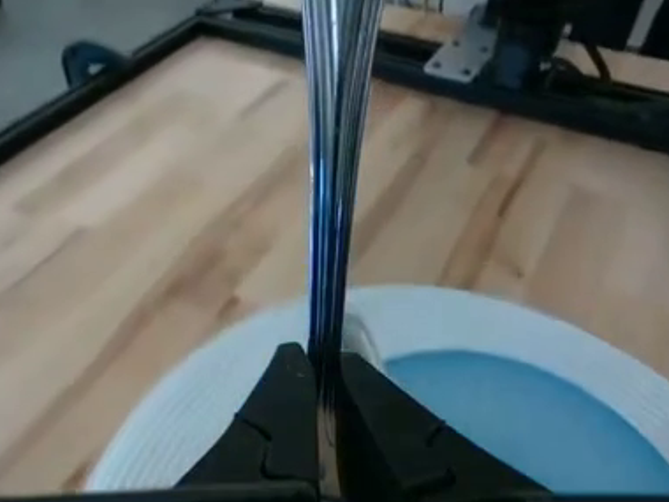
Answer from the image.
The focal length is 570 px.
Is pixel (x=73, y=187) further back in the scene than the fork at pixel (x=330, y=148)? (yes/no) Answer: yes
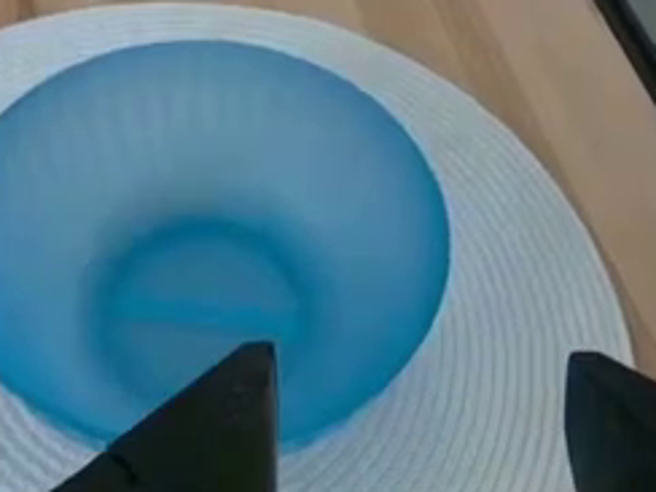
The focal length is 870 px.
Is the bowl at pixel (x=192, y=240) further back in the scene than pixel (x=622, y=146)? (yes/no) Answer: no
